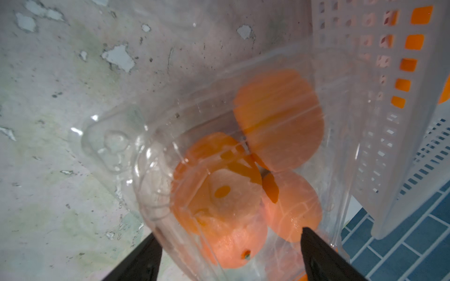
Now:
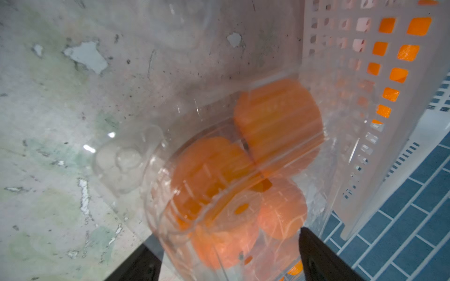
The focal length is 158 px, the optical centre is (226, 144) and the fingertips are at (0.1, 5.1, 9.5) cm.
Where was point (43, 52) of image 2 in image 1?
[86, 57]
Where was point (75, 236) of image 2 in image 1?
[112, 219]
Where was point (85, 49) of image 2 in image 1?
[117, 52]
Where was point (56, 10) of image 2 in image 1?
[96, 22]
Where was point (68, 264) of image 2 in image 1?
[106, 244]
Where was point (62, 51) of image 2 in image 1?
[100, 55]
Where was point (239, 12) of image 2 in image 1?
[247, 5]
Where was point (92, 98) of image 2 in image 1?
[123, 93]
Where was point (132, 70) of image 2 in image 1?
[154, 67]
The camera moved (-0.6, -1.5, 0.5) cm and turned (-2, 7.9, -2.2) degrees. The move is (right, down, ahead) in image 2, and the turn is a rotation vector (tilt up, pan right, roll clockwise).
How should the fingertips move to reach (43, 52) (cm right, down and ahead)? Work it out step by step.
Match in image 1: (86, 57)
Lens distortion: small
Without the rotation = (86, 57) rotated by (2, -7.9, 2.2) degrees = (42, 29)
Parallax in y = 29 - 52 = -23 px
Pixels from centre = 29 - 144 = -115 px
Depth = (focal length · move down - pixels from centre · move ahead) / parallax = (158 · (-1.5) - (-115) · 0.5) / (-23) = (-237 - (-57.5)) / (-23) = -179.5 / (-23) = 7.8 cm
Right of the camera ≈ -9.1 cm
Down from the camera ≈ -4.3 cm
From the fingertips = (right, down, depth) - fingertips = (-9.1, -4.3, 7.8) - (0.1, 5.1, 9.5) = (-9.2, -9.4, -1.7) cm
Would closing now pinch that exact spot? no
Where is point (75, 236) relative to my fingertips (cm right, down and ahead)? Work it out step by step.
Match in image 1: (112, 219)
Lens distortion: small
Without the rotation = (112, 219) rotated by (2, -7.9, 2.2) degrees = (74, 216)
Parallax in y = 216 - 236 = -20 px
Pixels from centre = 216 - 144 = 72 px
Depth = (focal length · move down - pixels from centre · move ahead) / parallax = (158 · (-1.5) - 72 · 0.5) / (-20) = (-237 - 36) / (-20) = -273 / (-20) = 13.7 cm
Right of the camera ≈ -13.1 cm
Down from the camera ≈ 7.5 cm
From the fingertips = (right, down, depth) - fingertips = (-13.1, 7.5, 13.7) - (0.1, 5.1, 9.5) = (-13.2, 2.4, 4.2) cm
Would closing now pinch that exact spot? no
